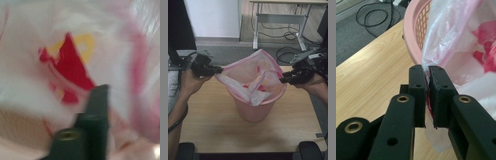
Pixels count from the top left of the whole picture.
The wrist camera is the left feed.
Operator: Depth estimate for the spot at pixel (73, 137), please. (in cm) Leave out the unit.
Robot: 7.1
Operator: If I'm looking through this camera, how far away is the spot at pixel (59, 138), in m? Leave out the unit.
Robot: 0.071
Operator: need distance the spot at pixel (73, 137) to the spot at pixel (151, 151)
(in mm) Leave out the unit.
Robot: 73
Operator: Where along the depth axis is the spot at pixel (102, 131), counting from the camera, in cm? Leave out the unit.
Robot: 7.6
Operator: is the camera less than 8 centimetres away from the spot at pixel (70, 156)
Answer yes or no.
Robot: yes
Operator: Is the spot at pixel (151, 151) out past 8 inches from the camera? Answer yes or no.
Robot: no
